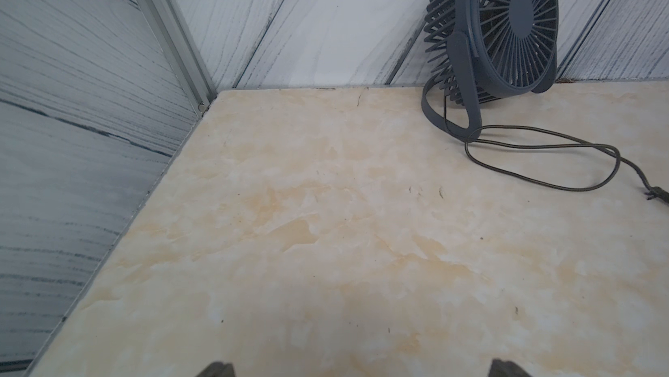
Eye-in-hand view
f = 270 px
Determine the left-right offset of the dark fan at column 491, row 19 from the fingertips. (in m) Digits only. Use signs: + is right. 0.125
From the gripper's perspective, how far above or below its aim is the dark fan at column 491, row 19, in m? Digits only. Count up as positive. 0.121
Checking: how far is the dark fan at column 491, row 19 from my camera right now, in m? Digits only. 0.242
